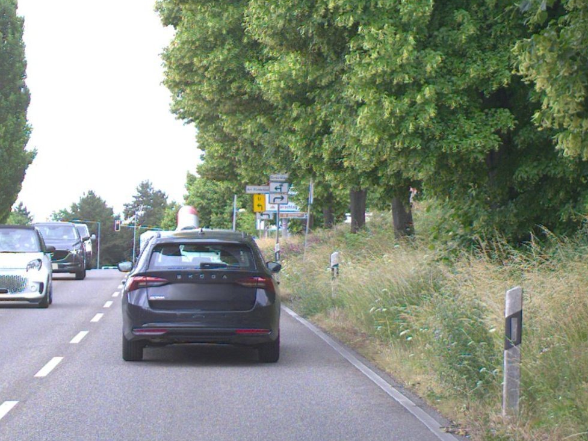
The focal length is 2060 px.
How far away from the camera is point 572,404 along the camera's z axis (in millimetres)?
15192

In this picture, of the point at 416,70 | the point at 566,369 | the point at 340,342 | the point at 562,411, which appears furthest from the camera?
the point at 340,342

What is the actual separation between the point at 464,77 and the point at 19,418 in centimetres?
1065

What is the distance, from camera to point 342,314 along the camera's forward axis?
1334 inches

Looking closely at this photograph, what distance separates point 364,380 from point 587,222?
21.8ft

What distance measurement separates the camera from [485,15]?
25.5 meters

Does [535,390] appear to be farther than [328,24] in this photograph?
No

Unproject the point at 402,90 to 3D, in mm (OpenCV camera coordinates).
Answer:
(1340, -1597, 25625)

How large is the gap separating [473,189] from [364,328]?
8.51 ft

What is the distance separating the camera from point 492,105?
25512 mm

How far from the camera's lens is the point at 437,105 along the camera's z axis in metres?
25.0

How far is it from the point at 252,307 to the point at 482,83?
5359 mm

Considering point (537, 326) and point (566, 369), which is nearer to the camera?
point (566, 369)

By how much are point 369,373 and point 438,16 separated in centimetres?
528

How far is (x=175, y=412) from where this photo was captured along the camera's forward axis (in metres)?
17.1

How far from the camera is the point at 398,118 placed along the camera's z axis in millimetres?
25121

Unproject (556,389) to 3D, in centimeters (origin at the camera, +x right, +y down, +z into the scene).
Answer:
(199, 127, 1570)

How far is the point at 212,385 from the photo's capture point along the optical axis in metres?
19.9

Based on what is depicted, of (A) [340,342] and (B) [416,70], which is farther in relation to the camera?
(A) [340,342]

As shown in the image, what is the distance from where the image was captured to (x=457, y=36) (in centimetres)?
2549

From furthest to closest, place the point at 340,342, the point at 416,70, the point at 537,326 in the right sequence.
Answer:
the point at 340,342 > the point at 416,70 > the point at 537,326

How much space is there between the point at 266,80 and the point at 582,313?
83.4 ft

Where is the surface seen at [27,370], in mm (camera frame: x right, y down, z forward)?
(-2811, 1575, 21697)
